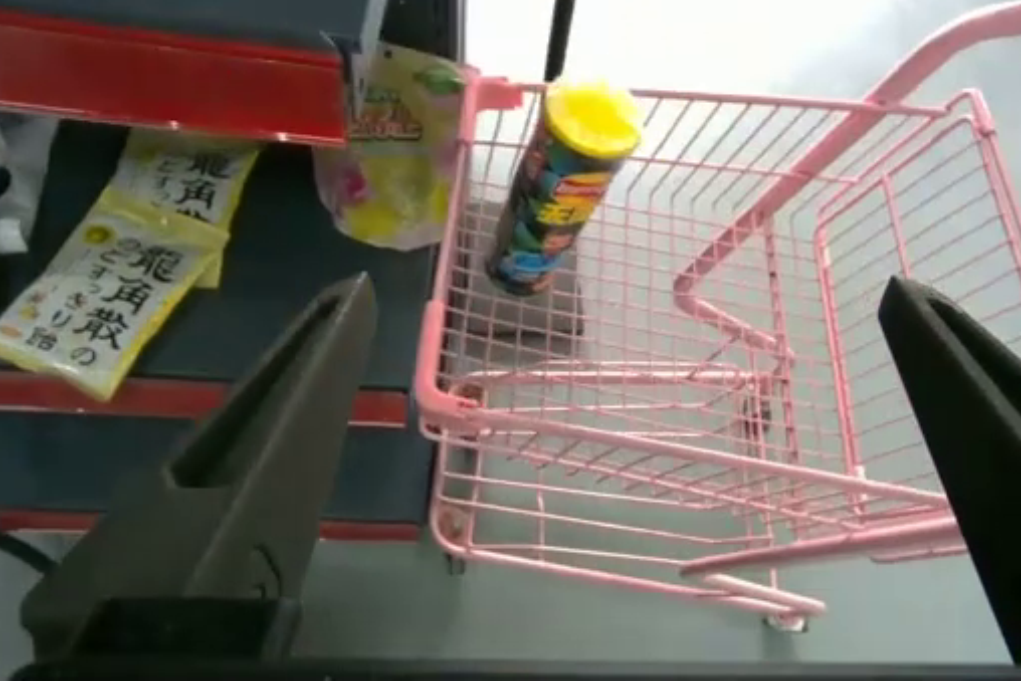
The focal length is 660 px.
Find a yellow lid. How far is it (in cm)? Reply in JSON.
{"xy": [591, 115], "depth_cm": 42.7}
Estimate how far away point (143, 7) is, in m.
0.254
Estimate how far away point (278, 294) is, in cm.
65.7
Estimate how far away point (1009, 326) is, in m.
1.439
